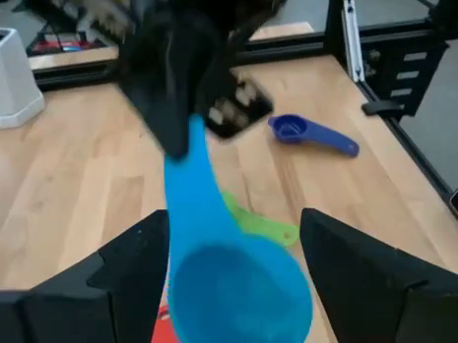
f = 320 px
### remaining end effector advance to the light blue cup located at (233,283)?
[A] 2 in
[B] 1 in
[B]

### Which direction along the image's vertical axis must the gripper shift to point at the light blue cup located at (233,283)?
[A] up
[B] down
[B]

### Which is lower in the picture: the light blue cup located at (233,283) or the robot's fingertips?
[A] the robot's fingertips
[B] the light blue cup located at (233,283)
[B]

